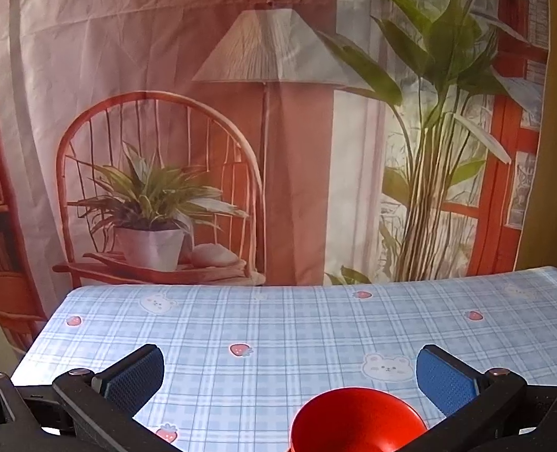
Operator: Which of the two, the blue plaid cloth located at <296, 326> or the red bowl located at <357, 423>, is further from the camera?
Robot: blue plaid cloth
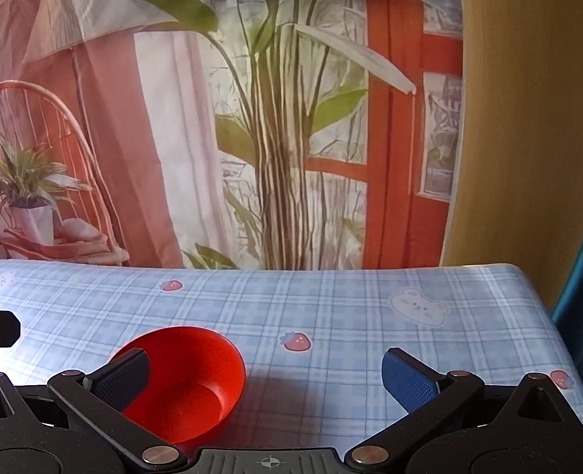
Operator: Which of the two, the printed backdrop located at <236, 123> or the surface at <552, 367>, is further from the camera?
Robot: printed backdrop located at <236, 123>
